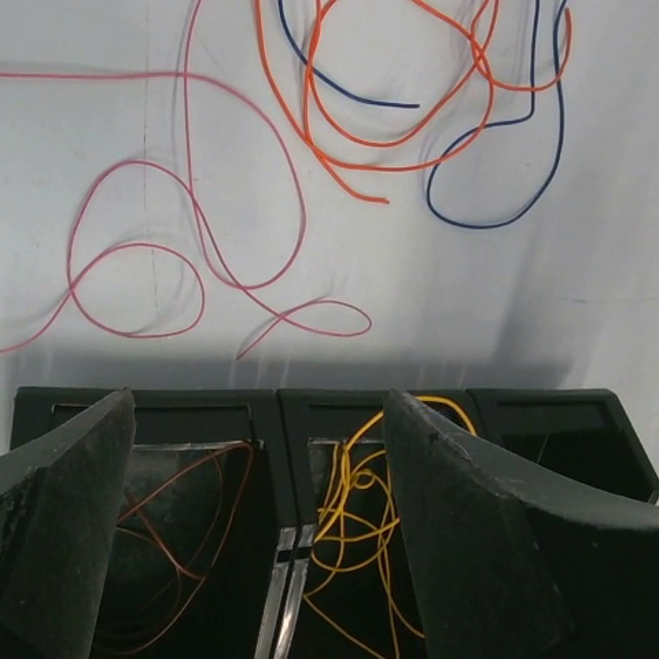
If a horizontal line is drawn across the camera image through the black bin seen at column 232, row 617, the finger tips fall above it.
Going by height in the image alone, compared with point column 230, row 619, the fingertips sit higher.
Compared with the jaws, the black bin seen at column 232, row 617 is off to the left.
